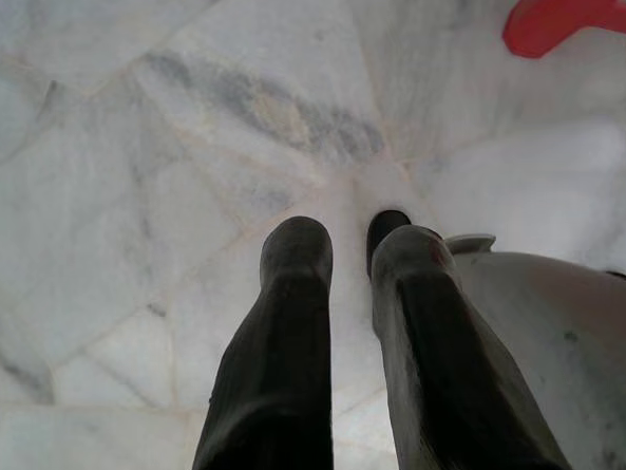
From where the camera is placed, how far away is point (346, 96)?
625 mm

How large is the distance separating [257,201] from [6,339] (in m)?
0.46

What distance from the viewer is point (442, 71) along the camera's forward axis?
0.61 meters

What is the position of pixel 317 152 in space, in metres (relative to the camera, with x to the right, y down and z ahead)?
(0.007, -0.122, 0.632)

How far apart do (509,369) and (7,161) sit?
31.86 inches

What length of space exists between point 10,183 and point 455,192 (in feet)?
2.26

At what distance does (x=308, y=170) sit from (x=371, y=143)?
100mm

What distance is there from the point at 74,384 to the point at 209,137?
44.6cm

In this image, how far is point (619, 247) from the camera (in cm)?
60.4

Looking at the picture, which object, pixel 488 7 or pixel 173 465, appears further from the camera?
pixel 173 465

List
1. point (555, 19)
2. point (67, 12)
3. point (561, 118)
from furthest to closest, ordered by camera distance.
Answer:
1. point (67, 12)
2. point (561, 118)
3. point (555, 19)

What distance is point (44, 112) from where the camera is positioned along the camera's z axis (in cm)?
66.7

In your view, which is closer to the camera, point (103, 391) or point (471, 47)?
point (471, 47)

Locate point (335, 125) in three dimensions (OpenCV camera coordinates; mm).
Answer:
(33, -162, 628)

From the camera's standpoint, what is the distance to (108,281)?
0.67 m

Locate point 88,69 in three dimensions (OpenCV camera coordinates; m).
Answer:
(-0.346, -0.255, 0.658)

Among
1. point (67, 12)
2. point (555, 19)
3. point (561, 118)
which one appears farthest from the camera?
point (67, 12)

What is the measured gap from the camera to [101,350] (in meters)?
0.68

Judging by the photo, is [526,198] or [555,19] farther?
[526,198]

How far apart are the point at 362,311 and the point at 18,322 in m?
0.55

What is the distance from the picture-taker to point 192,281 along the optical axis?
658 millimetres

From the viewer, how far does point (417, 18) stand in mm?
612

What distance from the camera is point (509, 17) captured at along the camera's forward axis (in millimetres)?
593
